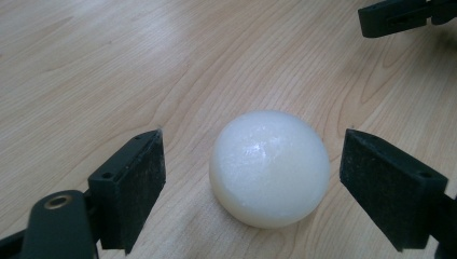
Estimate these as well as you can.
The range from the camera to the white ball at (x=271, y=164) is 0.118 m.
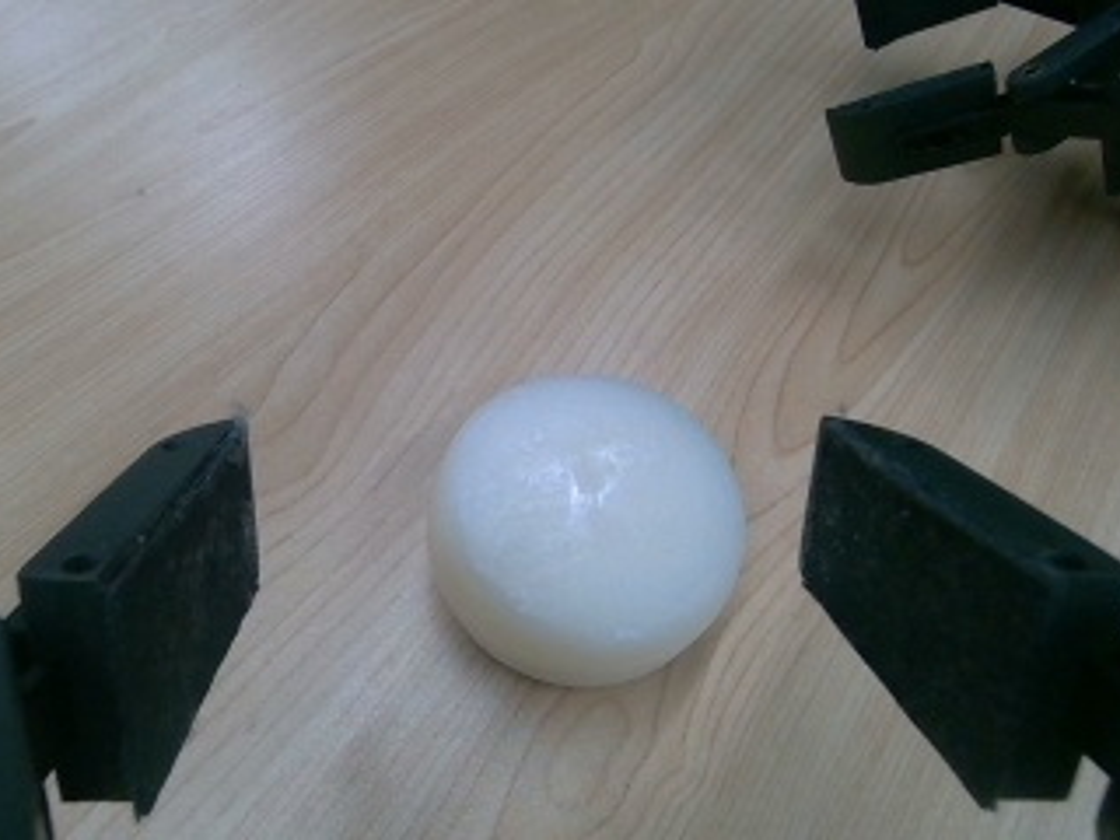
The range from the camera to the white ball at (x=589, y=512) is 0.149 m.
